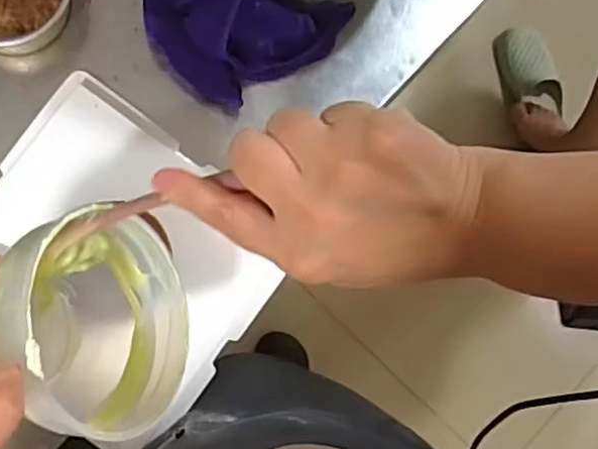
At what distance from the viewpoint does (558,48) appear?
6.514 feet

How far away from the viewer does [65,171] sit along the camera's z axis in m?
0.512

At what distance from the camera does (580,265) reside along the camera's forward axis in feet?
0.868

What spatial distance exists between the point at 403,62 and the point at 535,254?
0.360 m

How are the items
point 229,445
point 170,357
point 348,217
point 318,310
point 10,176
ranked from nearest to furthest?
point 348,217, point 170,357, point 229,445, point 10,176, point 318,310

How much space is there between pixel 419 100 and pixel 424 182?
1.392 metres

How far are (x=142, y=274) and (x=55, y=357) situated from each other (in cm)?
7.5

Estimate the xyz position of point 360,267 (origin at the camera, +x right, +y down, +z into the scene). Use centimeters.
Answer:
(2.4, 1.8, 26.7)

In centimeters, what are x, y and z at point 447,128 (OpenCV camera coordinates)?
(34.4, -22.4, 159.6)

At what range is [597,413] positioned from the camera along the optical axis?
1470 millimetres

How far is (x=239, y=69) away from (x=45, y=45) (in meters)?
0.170

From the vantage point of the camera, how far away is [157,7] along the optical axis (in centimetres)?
53.4

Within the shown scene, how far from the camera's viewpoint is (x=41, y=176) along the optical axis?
511 millimetres

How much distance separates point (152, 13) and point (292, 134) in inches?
12.81

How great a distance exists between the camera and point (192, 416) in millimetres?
512

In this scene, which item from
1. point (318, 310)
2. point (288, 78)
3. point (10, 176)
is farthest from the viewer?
point (318, 310)

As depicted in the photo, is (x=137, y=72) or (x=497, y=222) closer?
(x=497, y=222)

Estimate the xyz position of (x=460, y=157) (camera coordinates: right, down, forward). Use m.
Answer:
(0.064, -0.026, 0.272)

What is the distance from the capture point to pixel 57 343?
39.1cm

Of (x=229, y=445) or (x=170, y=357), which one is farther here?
(x=229, y=445)

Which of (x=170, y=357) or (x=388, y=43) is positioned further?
(x=388, y=43)

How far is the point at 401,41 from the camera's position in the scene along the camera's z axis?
0.599 meters

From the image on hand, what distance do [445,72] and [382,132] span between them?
1.412 metres
